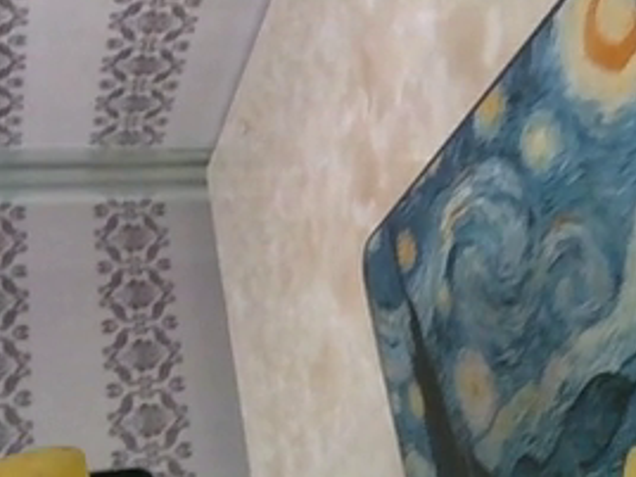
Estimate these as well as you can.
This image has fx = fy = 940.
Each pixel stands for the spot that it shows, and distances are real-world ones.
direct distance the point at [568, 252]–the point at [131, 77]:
66 centimetres.
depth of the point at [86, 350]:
87 centimetres.
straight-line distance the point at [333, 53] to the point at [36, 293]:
44 centimetres.
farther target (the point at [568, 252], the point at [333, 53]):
The point at [333, 53].
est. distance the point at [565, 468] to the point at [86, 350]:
70 centimetres.
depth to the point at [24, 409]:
83 centimetres.
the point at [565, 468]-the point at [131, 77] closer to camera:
The point at [565, 468].
